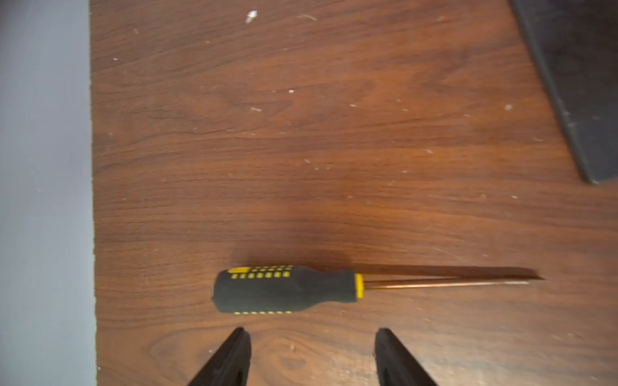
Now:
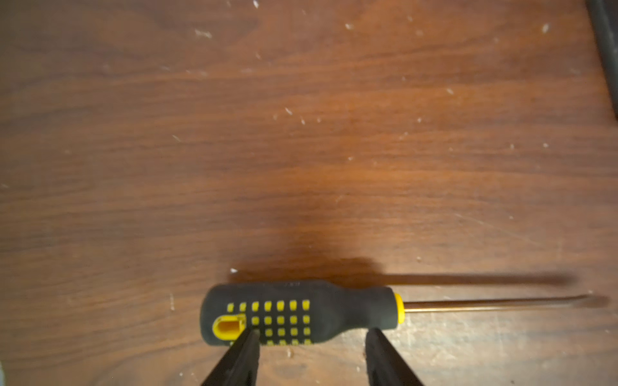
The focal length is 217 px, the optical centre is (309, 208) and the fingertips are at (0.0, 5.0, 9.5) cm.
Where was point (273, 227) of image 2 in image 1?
[288, 243]
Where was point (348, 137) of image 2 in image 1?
[348, 181]
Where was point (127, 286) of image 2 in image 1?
[184, 276]
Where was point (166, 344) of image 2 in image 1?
[203, 324]
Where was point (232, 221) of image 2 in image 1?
[260, 236]
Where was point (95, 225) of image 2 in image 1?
[171, 229]
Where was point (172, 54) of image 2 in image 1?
[235, 121]
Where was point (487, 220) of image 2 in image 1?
[462, 255]
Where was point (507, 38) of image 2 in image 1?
[475, 114]
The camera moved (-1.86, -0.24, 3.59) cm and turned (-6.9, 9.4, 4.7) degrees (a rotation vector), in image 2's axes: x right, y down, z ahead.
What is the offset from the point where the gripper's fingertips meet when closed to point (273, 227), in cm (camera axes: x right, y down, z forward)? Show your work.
In image 1: (288, 243)
Lens distortion: small
With the camera's turn undone = (288, 243) rotated by (6.9, -9.4, -4.7) degrees = (254, 220)
Disparity in x = 254 - 273 = -19 px
Pixels from centre = 254 - 309 = -55 px
Depth = (focal length × move right - pixels from centre × move ahead) / disparity = (217 × (-1.86) - (-55) × 3.59) / (-19) = (-403.62 - (-197.45)) / (-19) = -206.17 / (-19) = 10.9 cm
Right of the camera = (x - centre x) × depth / focal length = (273 - 309) × 10.9 / 217 = -1.8 cm
Down from the camera = (y - centre y) × depth / focal length = (227 - 208) × 10.9 / 217 = 1.0 cm
From the fingertips = (right, down, depth) - fingertips = (-1.8, 1.0, 10.9) - (0.0, 5.0, 9.5) = (-1.8, -4.0, 1.4) cm
Would the fingertips close on that exact spot? no
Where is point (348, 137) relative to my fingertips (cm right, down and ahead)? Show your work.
In image 1: (348, 181)
Lens distortion: small
With the camera's turn undone = (348, 181) rotated by (6.9, -9.4, -4.7) degrees = (309, 153)
Disparity in x = 309 - 348 = -39 px
Pixels from centre = 309 - 309 = 0 px
Depth = (focal length × move right - pixels from centre × move ahead) / disparity = (217 × (-1.86) - 0 × 3.59) / (-39) = (-403.62 - 0) / (-39) = -403.62 / (-39) = 10.3 cm
Right of the camera ≈ 1.9 cm
Down from the camera ≈ -3.2 cm
From the fingertips = (right, down, depth) - fingertips = (1.9, -3.2, 10.3) - (0.0, 5.0, 9.5) = (1.9, -8.2, 0.8) cm
Would the fingertips close on that exact spot? no
